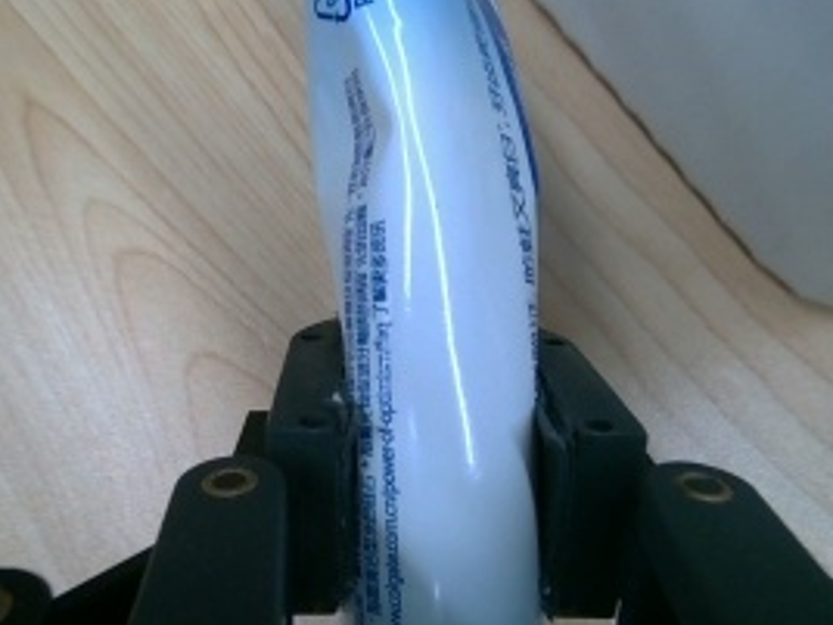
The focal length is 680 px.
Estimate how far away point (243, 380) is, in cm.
14.3
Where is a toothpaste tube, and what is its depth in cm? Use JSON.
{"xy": [424, 172], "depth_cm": 7.9}
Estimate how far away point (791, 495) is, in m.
0.135
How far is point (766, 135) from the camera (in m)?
0.119
